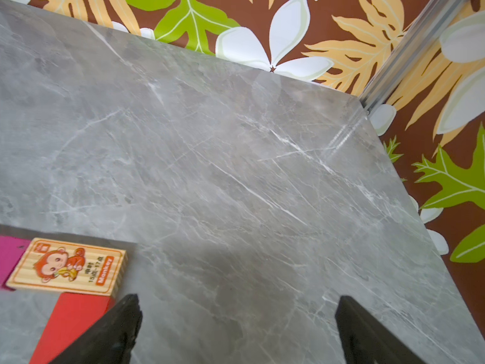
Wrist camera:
how far is the wood block located at 58,266 off the gripper centerline, left or right?
(A) left 12.0 cm
(B) right 12.0 cm
(A)
Distance from the jaw tips to the wood block located at 58,266 along the approach axis?
(A) 17.4 cm
(B) 36.7 cm
(C) 8.2 cm
(D) 3.9 cm
(D)
